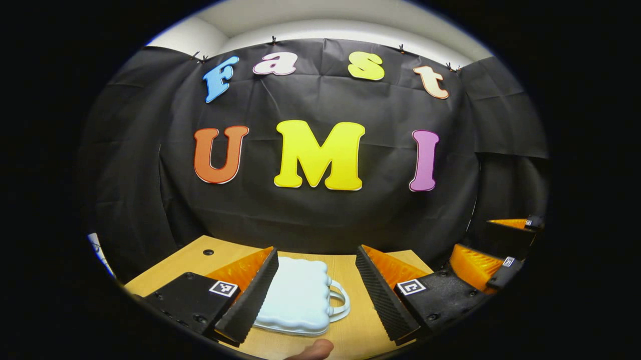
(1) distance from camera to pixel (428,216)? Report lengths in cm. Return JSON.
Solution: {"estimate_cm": 59.5}
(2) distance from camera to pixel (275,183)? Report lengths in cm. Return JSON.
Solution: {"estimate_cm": 57.6}
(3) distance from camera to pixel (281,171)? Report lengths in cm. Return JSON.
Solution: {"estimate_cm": 57.2}
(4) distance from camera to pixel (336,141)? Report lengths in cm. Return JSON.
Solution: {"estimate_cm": 56.2}
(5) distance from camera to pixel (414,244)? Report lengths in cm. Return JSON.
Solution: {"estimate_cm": 61.5}
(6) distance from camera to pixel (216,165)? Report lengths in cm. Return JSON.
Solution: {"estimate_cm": 58.1}
